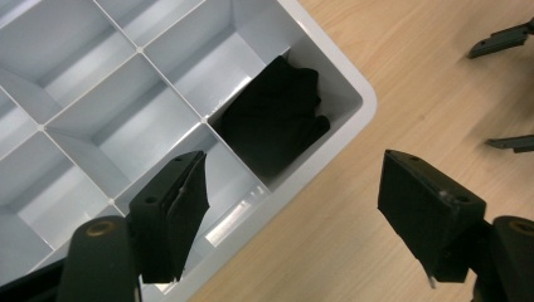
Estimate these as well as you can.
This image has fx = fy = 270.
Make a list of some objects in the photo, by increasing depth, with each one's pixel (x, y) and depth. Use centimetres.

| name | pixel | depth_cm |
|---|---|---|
| white plastic organizer box | [97, 96] | 17.1 |
| black folded cloth | [273, 120] | 18.2 |

